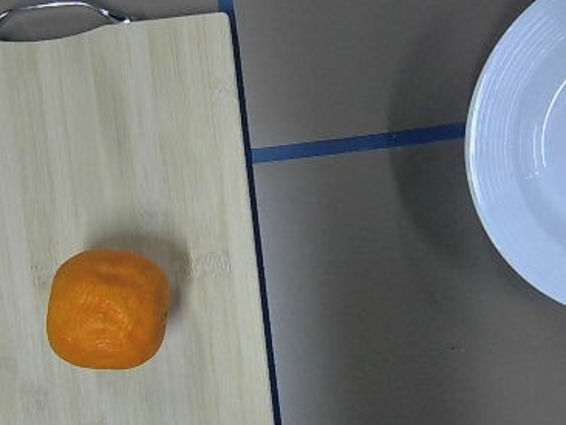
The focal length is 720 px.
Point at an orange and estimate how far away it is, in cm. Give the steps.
Location: (110, 295)
Edge pixels: (48, 309), (167, 309)
Size in pixels = 167 - 48 = 119 px
Actual size: about 7.0 cm
Distance from the camera = focal length * actual size / size in pixels = 720 * 7.0 / 119 = 42.4 cm
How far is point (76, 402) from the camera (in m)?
0.493
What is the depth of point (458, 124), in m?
0.475
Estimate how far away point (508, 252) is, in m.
0.449
